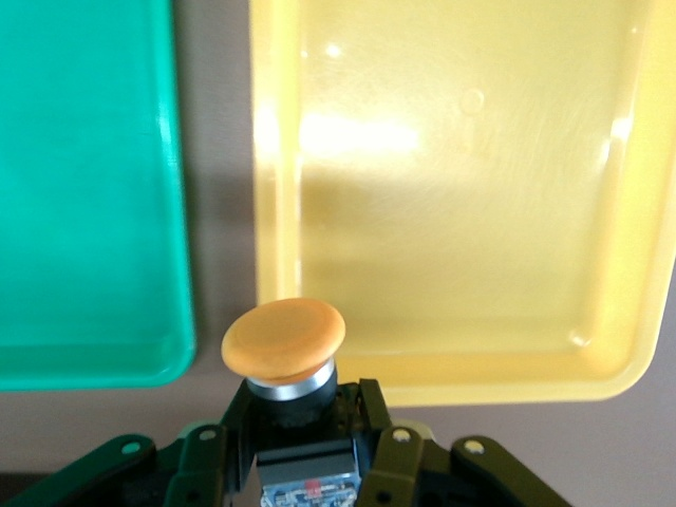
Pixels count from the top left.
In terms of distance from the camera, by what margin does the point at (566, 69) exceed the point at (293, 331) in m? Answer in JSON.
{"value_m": 0.122}
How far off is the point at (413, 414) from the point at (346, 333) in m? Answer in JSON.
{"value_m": 0.083}
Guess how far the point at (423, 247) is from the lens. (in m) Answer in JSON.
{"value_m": 0.275}
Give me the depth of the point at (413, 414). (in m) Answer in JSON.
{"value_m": 0.303}
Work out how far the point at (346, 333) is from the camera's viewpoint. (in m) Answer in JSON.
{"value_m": 0.285}
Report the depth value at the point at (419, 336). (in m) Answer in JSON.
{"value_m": 0.290}
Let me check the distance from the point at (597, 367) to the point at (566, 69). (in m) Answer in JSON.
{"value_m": 0.204}
